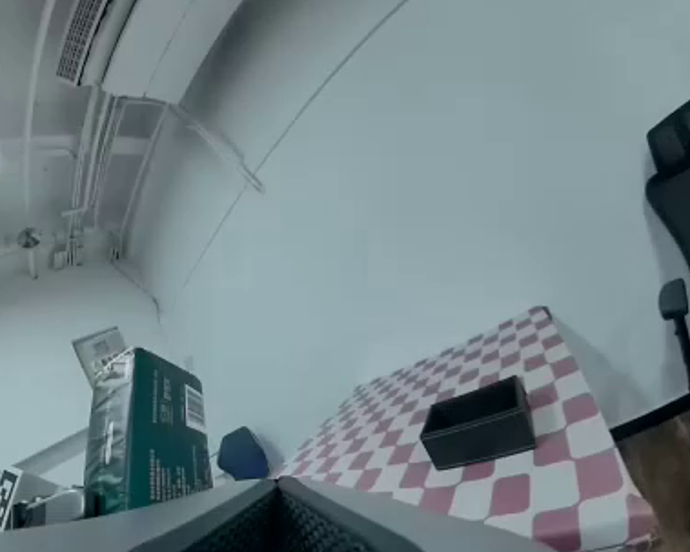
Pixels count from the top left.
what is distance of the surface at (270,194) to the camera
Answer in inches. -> 61.7 inches
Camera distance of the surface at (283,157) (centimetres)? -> 149.5 centimetres
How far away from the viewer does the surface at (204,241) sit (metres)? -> 1.872 metres
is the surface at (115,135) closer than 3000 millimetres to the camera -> yep
